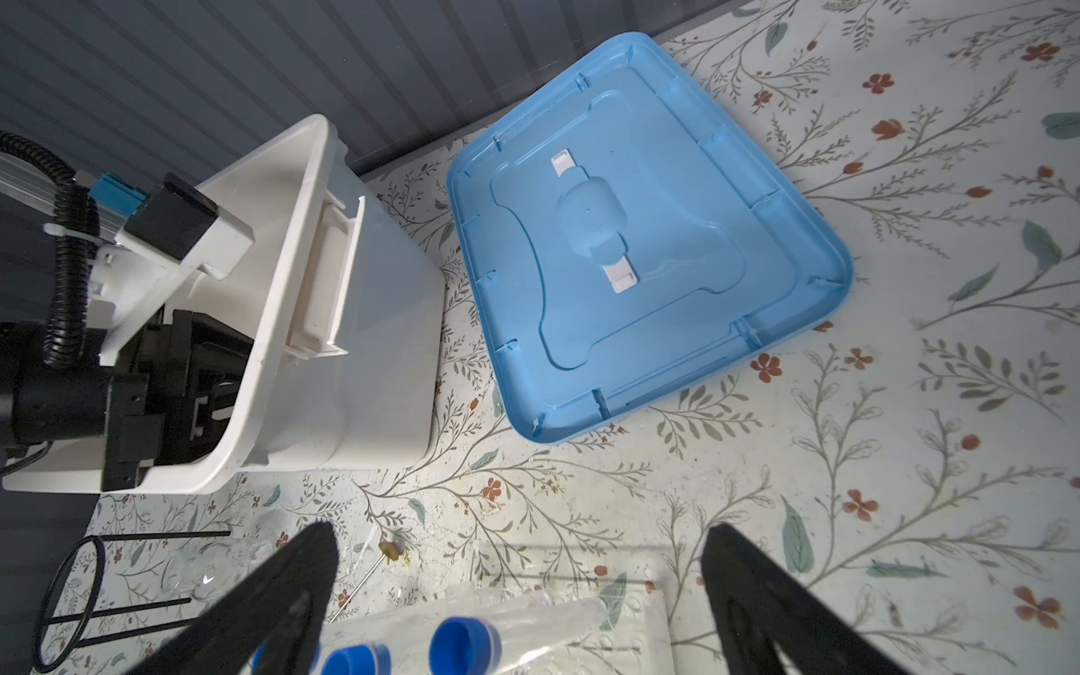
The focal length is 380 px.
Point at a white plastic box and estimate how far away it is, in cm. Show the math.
Location: (332, 291)
Opposite edges: (279, 470), (340, 143)
Apparent size = √((340 - 279)² + (470 - 143)²) = 333 px
Physical size ≈ 19.7 cm
Depth = focal length · physical size / apparent size = 380 · 19.7 / 333 = 22.5 cm
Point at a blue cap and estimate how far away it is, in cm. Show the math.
Location: (467, 650)
Opposite edges: (430, 646), (500, 646)
Apparent size = 500 - 430 = 70 px
Physical size ≈ 2.1 cm
Depth = focal length · physical size / apparent size = 380 · 2.1 / 70 = 11.4 cm
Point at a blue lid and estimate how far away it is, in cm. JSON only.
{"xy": [650, 254], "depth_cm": 29.7}
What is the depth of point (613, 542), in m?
0.244
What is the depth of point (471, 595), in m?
0.260
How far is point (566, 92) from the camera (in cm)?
40.3
